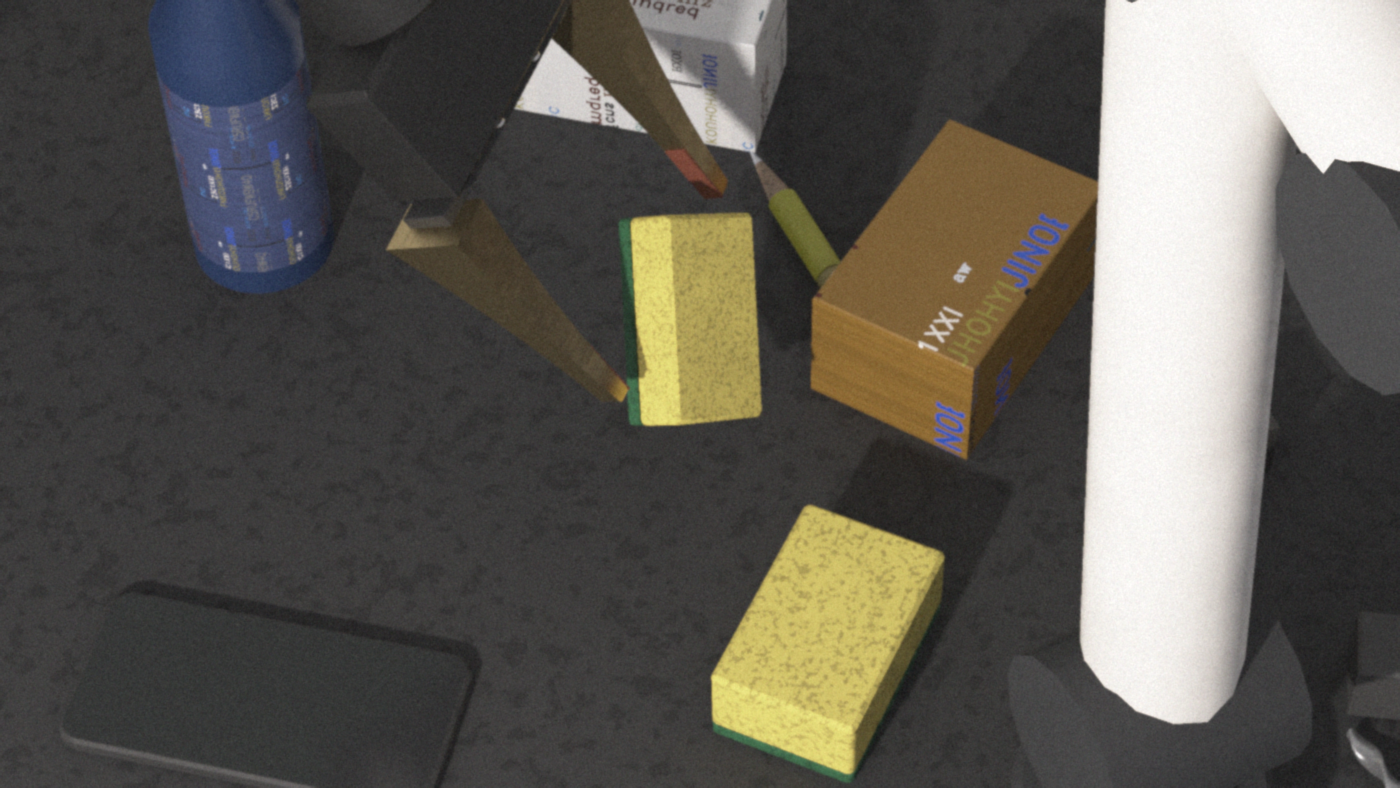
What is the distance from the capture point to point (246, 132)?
1402mm

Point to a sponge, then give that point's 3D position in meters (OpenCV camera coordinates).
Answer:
(827, 643), at (0.052, 0.101, 1.312)

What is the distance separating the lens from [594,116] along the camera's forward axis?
154.4cm

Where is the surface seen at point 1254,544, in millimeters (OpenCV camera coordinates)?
(197, 53, 1149)

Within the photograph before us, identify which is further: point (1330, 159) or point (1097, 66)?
point (1097, 66)

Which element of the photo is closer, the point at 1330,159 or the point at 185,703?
the point at 1330,159

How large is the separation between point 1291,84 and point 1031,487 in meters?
0.486

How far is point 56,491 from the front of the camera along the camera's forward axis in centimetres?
141.7

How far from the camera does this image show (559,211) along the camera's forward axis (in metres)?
1.514

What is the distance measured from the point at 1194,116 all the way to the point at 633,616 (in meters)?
0.469

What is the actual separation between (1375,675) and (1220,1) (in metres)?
0.451

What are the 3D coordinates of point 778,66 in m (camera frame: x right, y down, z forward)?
(0.038, -0.157, 1.551)

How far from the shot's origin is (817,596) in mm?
1326

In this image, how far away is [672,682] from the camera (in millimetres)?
1349

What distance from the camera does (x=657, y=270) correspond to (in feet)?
4.366

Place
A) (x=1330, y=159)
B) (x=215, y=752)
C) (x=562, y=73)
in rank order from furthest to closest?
(x=562, y=73) > (x=215, y=752) > (x=1330, y=159)

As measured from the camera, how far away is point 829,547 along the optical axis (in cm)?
134.2

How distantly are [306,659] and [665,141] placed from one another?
263 millimetres
